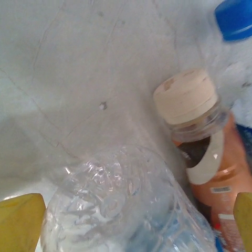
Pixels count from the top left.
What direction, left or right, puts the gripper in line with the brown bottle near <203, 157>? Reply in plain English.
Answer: For alignment with the brown bottle near <203, 157>, the direction of travel is right.
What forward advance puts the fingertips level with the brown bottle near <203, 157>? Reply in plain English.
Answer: Along the tool axis, the brown bottle near <203, 157> sits beyond the tool tip by 24 millimetres.
